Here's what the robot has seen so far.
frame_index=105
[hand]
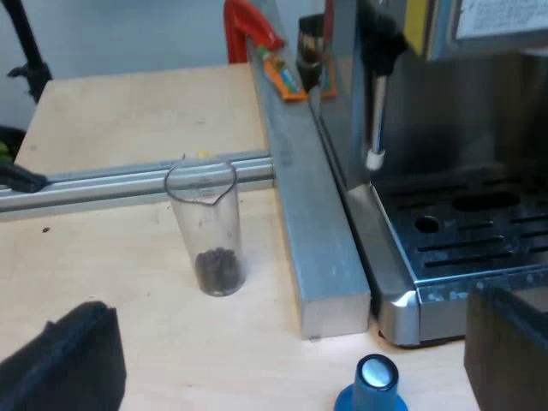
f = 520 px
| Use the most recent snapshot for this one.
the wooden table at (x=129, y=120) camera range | 63.1 centimetres |
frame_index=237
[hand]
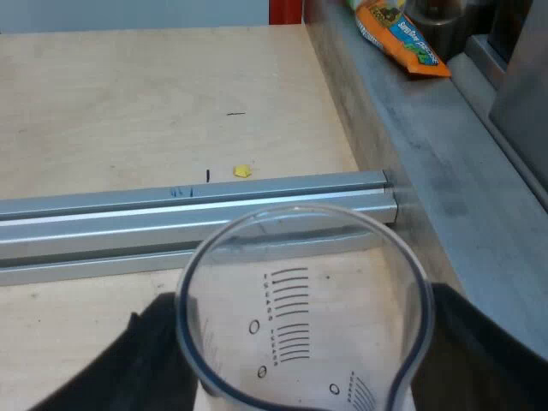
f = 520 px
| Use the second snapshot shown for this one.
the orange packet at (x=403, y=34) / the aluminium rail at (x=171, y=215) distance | 17.6 centimetres |
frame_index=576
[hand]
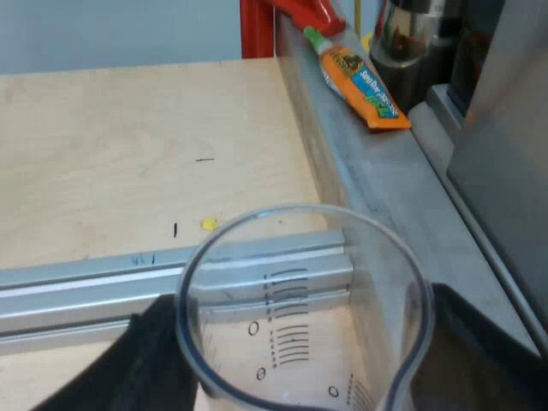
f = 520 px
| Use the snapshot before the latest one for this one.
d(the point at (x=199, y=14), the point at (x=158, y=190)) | 28.8 centimetres |
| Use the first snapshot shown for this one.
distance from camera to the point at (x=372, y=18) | 35.1 centimetres |
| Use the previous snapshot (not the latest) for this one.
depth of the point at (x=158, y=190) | 25.4 centimetres |
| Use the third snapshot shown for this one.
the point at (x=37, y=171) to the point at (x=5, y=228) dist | 5.4 centimetres |
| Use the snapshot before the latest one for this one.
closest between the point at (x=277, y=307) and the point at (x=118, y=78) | The point at (x=277, y=307) |
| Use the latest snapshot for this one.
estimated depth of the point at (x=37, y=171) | 34.9 centimetres |
